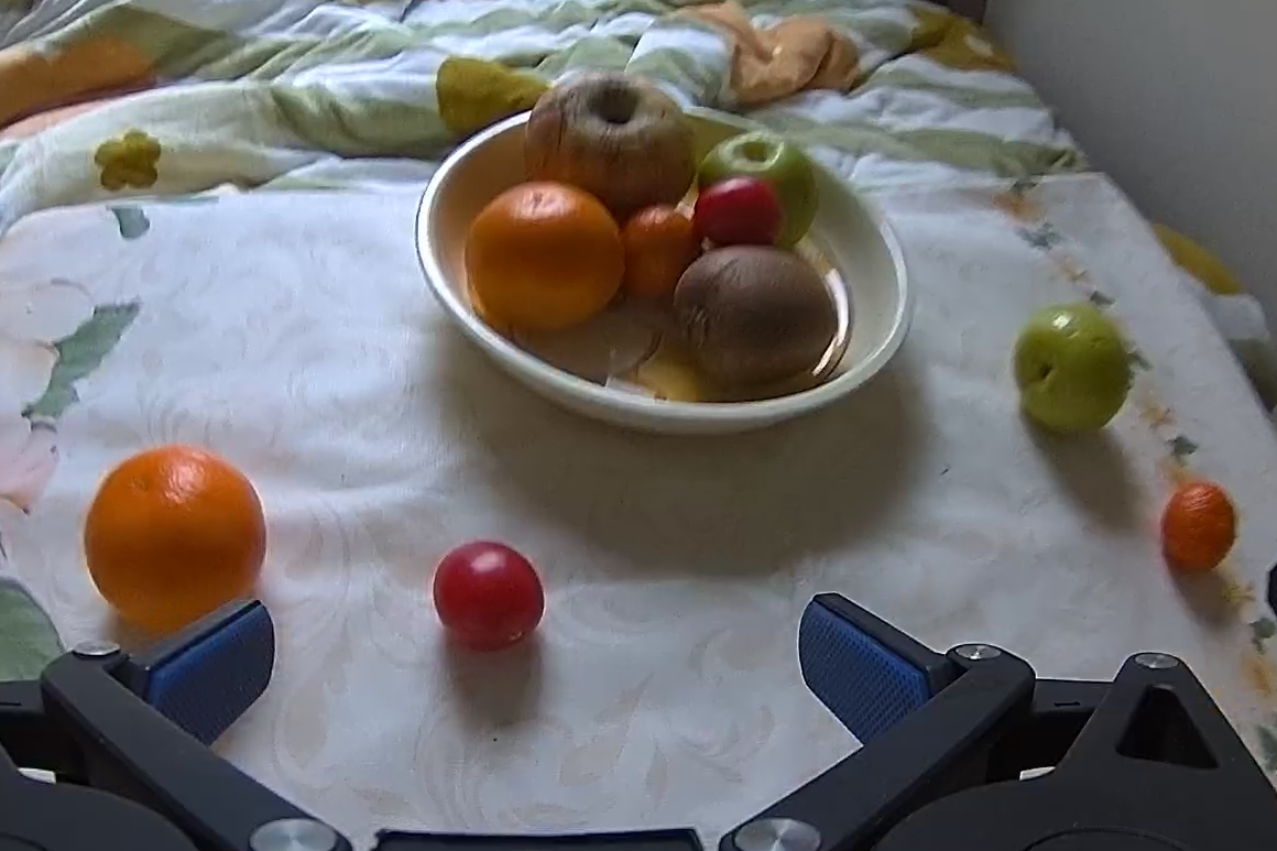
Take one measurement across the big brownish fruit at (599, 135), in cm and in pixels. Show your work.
True size ~ 7.1 cm
Edge pixels: (534, 107), (694, 176)
Size in the image = sqrt((694 - 534)**2 + (176 - 107)**2) = 174 px
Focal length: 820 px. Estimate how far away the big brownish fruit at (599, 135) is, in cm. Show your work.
Distance from the camera = focal length * true size / size in the image = 820 * 7.1 / 174 = 33.5 cm
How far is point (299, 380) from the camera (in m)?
0.30
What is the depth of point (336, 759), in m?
0.21
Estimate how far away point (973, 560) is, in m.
0.26
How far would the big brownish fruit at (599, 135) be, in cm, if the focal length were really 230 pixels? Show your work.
Distance from the camera = focal length * true size / size in the image = 230 * 7.1 / 174 = 9.4 cm
